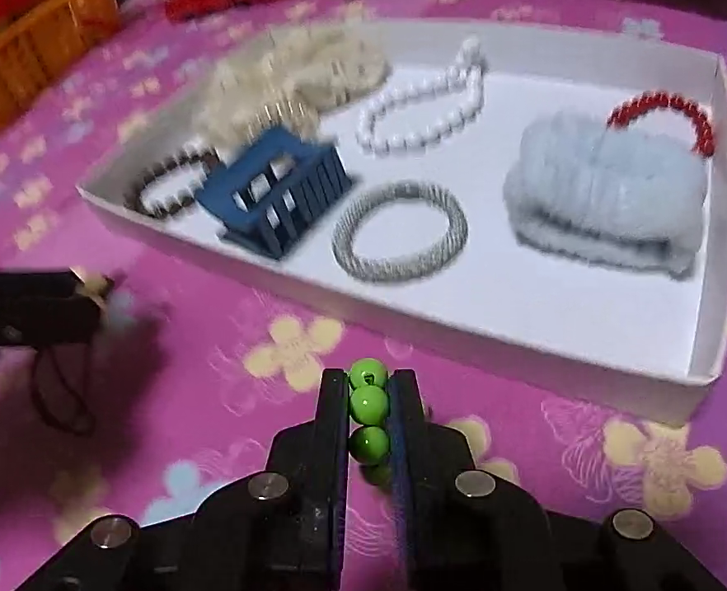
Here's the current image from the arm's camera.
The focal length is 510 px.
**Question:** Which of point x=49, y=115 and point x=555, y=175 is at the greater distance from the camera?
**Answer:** point x=49, y=115

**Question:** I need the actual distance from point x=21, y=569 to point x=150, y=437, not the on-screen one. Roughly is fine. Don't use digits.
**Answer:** nine centimetres

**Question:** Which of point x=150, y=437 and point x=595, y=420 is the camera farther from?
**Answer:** point x=150, y=437

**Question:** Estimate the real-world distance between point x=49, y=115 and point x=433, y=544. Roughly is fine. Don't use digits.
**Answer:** sixty-three centimetres

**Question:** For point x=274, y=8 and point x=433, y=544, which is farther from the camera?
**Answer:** point x=274, y=8

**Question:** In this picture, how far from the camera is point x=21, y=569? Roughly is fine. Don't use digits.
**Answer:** sixteen centimetres

